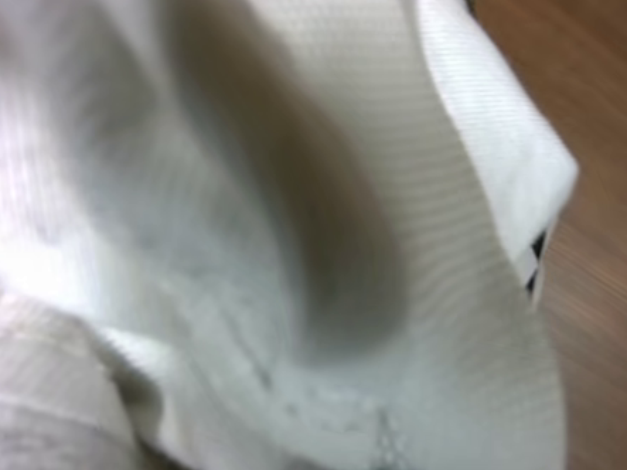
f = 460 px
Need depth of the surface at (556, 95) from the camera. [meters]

0.258 m

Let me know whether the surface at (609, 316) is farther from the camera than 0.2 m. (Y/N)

Y

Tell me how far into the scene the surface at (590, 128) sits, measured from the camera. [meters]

0.262 m

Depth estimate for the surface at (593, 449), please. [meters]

0.299 m

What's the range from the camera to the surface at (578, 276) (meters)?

0.277 m

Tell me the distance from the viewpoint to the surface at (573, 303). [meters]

0.280 m

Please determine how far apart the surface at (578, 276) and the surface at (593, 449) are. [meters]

0.127 m

